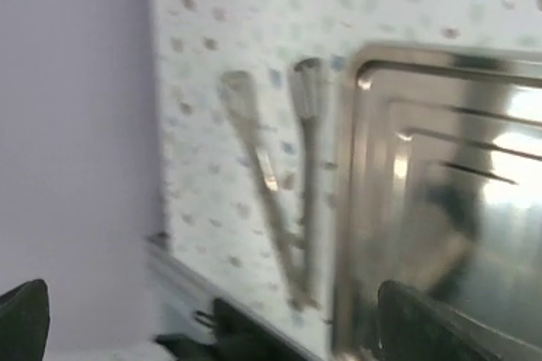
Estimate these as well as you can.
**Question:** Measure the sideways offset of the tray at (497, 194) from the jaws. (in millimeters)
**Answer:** 207 mm right

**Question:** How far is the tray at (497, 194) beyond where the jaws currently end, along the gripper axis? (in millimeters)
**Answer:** 200 mm

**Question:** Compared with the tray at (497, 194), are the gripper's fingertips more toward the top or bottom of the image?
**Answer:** bottom

